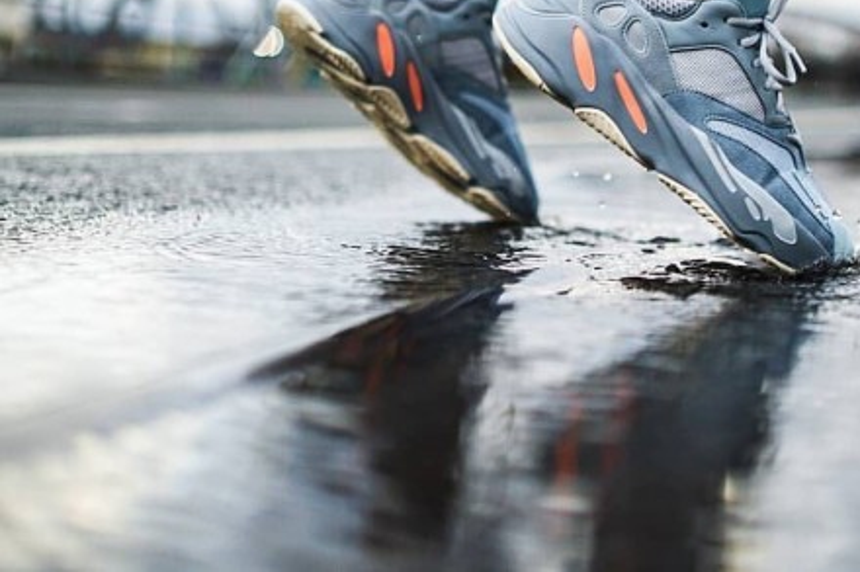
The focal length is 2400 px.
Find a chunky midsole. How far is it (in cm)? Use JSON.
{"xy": [645, 139], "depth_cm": 161.0}
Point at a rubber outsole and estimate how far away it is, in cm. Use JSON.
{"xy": [626, 149], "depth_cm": 162.2}
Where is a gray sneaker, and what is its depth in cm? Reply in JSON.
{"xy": [683, 94], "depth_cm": 161.6}
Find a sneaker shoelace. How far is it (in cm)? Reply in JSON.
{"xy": [773, 40], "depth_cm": 164.8}
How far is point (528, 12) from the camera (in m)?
1.668
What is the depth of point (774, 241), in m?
1.537
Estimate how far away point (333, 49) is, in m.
1.799
